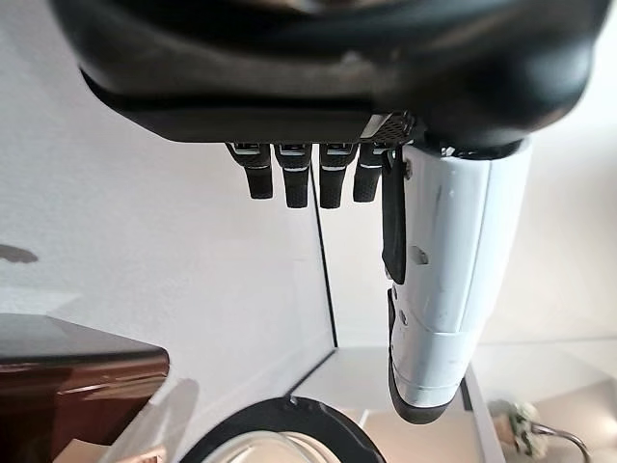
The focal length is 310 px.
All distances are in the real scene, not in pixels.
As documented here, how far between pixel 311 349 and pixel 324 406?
89.4cm

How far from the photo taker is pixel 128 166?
2.522 feet

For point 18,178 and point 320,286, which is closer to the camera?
point 18,178

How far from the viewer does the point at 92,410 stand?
0.358 metres

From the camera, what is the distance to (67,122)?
2.178 feet

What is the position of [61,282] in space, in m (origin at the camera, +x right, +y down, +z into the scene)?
(-0.504, 0.107, 0.612)

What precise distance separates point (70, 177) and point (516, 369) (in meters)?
1.605

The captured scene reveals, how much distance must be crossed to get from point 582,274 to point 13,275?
1.741 m

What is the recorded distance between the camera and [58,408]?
324 millimetres

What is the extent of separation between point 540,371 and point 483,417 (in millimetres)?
706

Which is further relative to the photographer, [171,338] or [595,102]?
[595,102]

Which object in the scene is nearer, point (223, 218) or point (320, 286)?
point (223, 218)

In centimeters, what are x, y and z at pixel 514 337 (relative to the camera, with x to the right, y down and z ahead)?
(84.1, 46.6, 132.9)

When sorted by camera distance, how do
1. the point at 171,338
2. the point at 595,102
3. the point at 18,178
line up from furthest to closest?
the point at 595,102 > the point at 171,338 > the point at 18,178

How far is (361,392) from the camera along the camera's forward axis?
1.039 m

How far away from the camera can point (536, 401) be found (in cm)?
115.8

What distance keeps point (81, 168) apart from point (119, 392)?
1.705 feet

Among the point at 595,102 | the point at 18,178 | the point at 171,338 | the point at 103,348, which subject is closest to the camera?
the point at 103,348

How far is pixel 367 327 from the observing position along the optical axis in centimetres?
155.3

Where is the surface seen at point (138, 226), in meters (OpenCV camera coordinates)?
(-0.441, -0.004, 0.769)

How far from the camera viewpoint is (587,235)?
1211 mm

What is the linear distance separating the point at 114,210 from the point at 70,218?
0.300 ft

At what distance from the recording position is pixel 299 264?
1415 millimetres
